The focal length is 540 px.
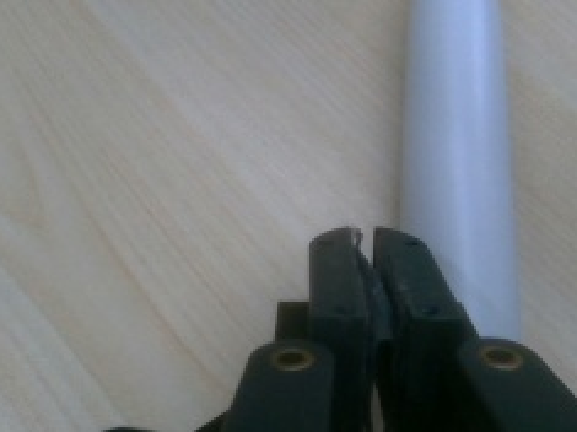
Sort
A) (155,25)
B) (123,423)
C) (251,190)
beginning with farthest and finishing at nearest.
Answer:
(155,25) → (251,190) → (123,423)

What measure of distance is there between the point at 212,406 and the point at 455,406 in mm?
68

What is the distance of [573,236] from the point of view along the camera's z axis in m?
0.134

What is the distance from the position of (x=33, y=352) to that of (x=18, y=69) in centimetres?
8.3

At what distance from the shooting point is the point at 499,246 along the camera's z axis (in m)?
0.121

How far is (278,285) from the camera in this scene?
0.130 meters

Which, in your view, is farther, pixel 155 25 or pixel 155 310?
pixel 155 25

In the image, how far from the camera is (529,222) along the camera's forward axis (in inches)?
5.33

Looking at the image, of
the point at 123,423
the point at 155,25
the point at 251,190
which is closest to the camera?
the point at 123,423

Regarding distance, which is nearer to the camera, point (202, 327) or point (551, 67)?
point (202, 327)

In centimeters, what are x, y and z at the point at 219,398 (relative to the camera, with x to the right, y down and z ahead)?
(-1.5, 4.1, 12.0)

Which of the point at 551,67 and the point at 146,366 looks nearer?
the point at 146,366

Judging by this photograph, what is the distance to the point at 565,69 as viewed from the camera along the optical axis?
0.154m

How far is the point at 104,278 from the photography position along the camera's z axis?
13.2cm

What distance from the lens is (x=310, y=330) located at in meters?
0.075

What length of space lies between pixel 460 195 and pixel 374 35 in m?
0.063

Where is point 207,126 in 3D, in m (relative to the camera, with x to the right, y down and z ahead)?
(-0.022, -0.025, 0.149)

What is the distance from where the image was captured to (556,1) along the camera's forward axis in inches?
6.49

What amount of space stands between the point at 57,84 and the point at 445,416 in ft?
0.451

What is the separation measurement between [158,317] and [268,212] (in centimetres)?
3.8

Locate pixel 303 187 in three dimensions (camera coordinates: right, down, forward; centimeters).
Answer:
(0.4, -0.7, 14.1)

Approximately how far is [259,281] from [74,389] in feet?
0.159

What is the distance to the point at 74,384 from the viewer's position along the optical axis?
12.2 centimetres
